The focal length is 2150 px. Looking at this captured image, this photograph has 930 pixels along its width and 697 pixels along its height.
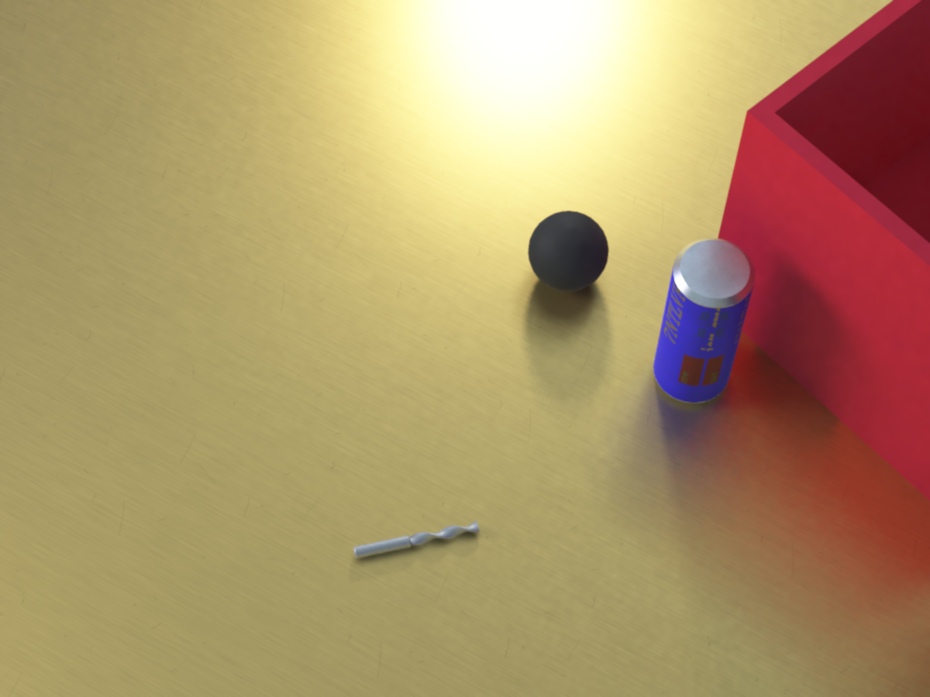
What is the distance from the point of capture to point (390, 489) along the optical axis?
144.5 cm

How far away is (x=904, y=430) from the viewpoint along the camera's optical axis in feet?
4.664

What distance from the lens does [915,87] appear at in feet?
4.925

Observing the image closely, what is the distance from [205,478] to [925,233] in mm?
548

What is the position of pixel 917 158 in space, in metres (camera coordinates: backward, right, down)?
(-1.592, 0.335, -0.141)

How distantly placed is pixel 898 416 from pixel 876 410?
0.069 feet

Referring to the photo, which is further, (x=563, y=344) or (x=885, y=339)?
(x=563, y=344)

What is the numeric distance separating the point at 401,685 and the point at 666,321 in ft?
0.970

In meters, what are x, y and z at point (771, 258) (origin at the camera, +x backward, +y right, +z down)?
(-1.424, 0.203, -0.060)

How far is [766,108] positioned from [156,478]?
0.473 metres

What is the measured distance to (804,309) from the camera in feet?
4.690

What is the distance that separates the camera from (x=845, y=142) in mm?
1475

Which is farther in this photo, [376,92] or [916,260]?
[376,92]

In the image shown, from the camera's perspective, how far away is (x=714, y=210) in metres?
1.568

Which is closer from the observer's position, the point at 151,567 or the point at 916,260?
the point at 916,260

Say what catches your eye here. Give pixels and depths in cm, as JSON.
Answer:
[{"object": "can", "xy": [703, 319], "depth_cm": 138.6}]

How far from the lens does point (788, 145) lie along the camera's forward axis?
132.7cm

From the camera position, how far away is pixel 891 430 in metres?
1.436
